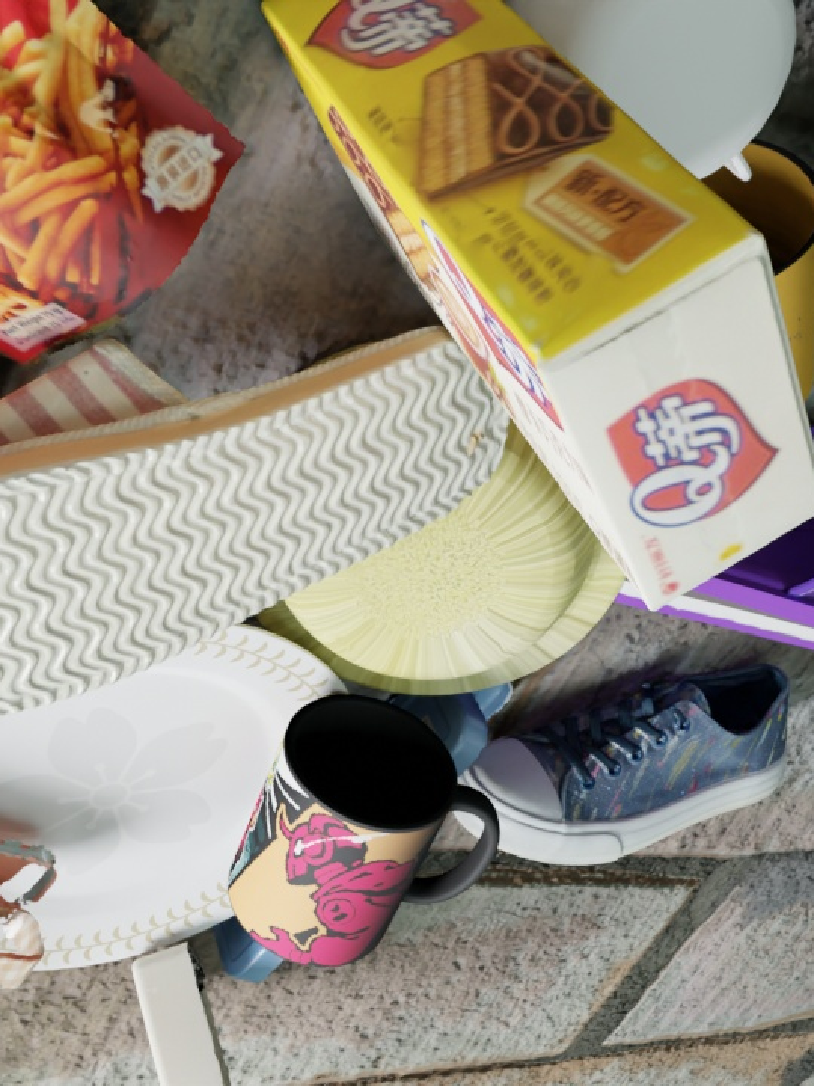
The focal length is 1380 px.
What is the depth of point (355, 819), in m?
0.610
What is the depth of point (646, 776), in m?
0.759
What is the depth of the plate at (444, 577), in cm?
59.7
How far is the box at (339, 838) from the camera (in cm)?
75.5
